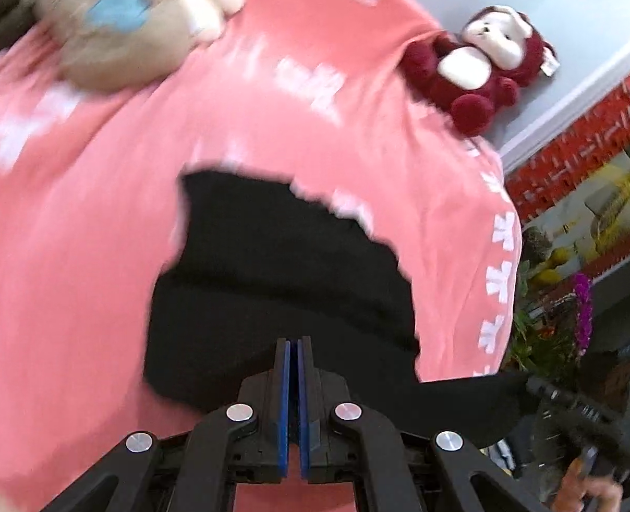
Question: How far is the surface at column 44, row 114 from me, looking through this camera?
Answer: 33.4cm.

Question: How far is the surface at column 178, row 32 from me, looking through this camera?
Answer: 47.4cm.

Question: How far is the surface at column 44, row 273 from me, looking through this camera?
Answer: 23.9cm.

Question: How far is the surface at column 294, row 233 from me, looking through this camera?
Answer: 40.9cm.

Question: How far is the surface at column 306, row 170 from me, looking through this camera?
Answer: 57.6cm.

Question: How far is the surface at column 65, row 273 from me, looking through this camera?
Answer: 25.1cm.

